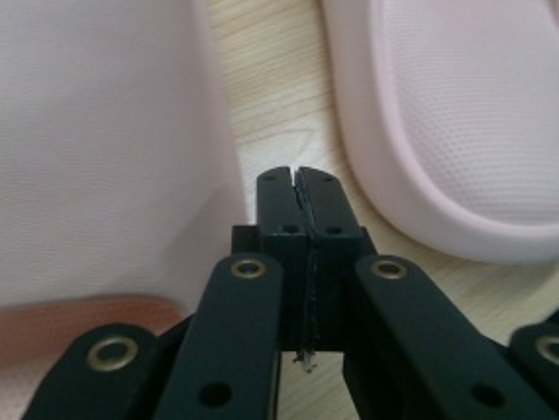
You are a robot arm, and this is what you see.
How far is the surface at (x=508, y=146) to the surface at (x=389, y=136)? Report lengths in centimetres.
3.7 cm
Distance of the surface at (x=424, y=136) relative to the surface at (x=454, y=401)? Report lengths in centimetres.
9.8 cm
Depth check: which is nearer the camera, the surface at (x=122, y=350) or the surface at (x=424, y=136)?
The surface at (x=122, y=350)
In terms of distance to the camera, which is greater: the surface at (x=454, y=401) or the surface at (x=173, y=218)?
The surface at (x=173, y=218)
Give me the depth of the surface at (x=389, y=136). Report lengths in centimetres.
13.5 cm
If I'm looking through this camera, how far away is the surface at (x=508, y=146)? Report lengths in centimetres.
13.5 cm
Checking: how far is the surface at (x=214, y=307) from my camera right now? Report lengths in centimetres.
6.7 cm
